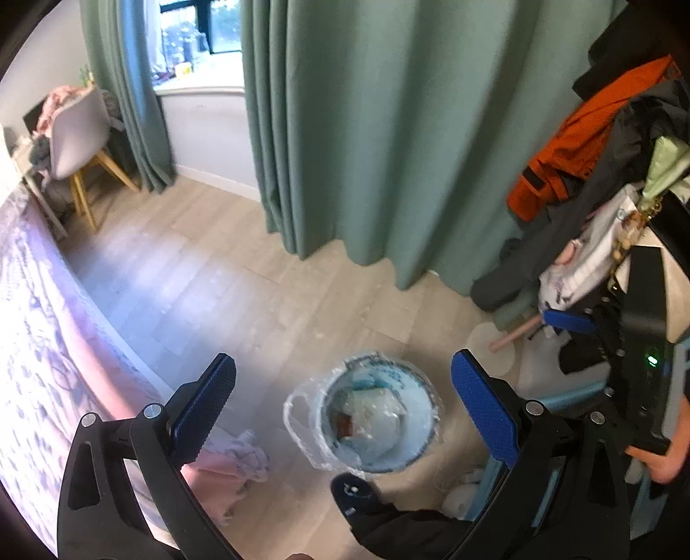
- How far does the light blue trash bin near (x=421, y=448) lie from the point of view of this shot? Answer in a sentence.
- It's about 43.1 centimeters away.
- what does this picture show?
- a bedroom seen from above a gripper, with a bed on the left, green curtains, clothes hanging on the right and a lined trash bin on the floor.
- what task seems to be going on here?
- it looks like the gripper is being used to deal with the trash, maybe dropping something in or changing the bag.
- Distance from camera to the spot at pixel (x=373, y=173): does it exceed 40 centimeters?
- yep
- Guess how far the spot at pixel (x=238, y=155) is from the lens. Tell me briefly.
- Roughly 101.7 centimeters.
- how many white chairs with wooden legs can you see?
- just one
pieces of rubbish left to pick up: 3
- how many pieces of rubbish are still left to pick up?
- 3 pieces
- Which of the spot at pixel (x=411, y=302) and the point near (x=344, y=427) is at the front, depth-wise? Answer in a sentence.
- I'd say the point near (x=344, y=427).
